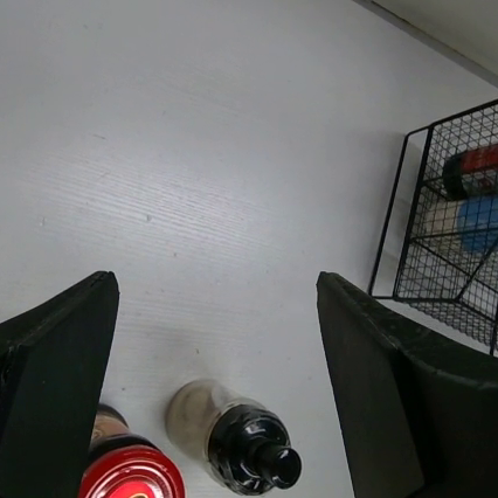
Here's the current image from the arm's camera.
The distance separating the black-capped jar seen at [237, 440] from the fingertips is 8.0 in.
The horizontal offset in the image from the tool tip to the red-lidded jar seen at [130, 479] is 2.0 in left.
The TCP must translate sideways to align with the basket seen at [419, 237], by 8.5 in right.
The along-axis distance from the fingertips to the basket seen at [419, 237] works out to 9.3 in.
